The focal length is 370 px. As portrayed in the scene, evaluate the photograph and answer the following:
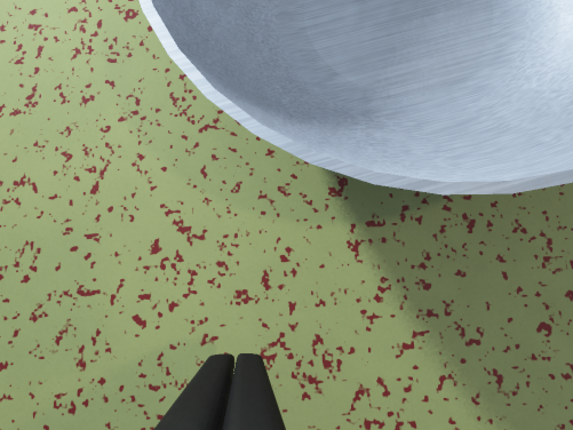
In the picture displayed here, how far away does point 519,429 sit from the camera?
0.11 meters

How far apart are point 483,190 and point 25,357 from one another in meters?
0.15

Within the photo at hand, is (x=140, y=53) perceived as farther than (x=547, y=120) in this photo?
Yes

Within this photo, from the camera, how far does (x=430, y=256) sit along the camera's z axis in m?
0.12

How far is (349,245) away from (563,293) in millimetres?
72

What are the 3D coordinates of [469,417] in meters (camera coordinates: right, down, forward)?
(0.057, 0.064, 0.114)

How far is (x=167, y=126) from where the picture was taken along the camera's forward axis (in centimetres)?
13.8

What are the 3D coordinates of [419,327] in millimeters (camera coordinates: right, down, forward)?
(44, 37, 120)

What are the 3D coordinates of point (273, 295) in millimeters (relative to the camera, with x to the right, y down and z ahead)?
(-4, 27, 124)

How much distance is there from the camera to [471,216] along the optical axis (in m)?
0.13

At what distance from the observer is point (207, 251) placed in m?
0.13

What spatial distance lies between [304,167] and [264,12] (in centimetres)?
6.2

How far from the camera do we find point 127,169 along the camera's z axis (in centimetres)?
13.5

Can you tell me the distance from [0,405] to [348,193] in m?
0.14

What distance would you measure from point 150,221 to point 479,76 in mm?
131

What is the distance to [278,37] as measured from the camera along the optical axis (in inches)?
5.45

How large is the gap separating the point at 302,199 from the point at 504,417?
95mm

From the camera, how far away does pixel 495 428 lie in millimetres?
113

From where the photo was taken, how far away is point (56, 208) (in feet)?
0.44

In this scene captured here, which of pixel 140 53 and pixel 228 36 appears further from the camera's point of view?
pixel 140 53
